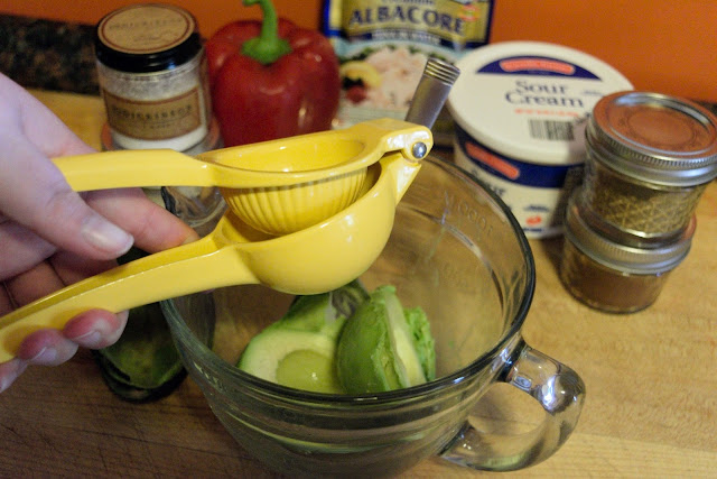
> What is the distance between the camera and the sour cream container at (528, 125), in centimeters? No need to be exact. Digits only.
67
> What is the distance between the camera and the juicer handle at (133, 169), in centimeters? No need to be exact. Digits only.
44
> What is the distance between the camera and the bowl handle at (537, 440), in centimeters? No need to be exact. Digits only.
52
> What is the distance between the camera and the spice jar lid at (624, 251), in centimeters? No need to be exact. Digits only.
62
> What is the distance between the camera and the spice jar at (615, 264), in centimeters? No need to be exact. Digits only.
63
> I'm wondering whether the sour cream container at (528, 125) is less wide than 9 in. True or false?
true
